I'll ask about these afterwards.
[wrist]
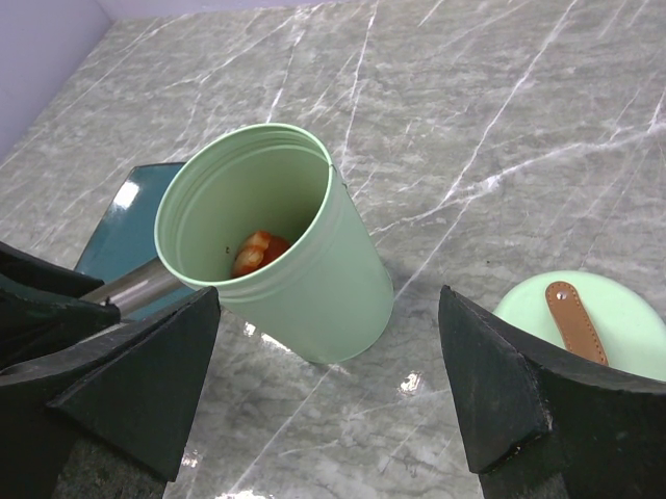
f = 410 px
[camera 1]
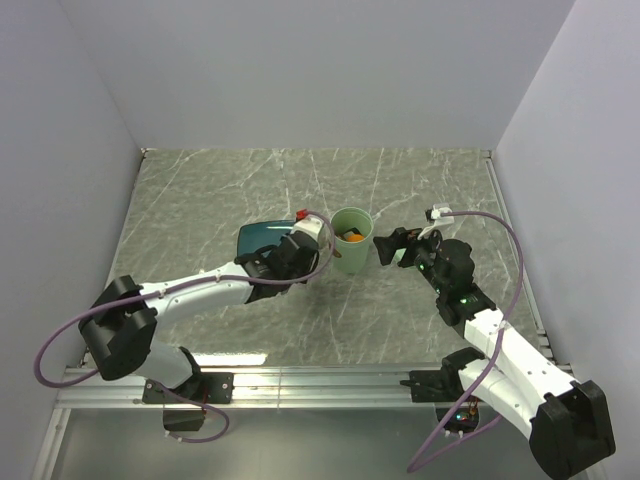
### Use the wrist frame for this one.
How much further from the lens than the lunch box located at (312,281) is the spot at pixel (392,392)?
7.9 centimeters

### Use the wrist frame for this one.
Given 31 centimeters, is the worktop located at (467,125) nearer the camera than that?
no

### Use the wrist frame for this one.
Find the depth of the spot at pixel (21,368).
7.5 centimeters

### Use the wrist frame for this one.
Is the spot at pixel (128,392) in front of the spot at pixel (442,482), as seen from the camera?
yes

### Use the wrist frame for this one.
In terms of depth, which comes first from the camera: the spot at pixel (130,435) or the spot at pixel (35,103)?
the spot at pixel (130,435)

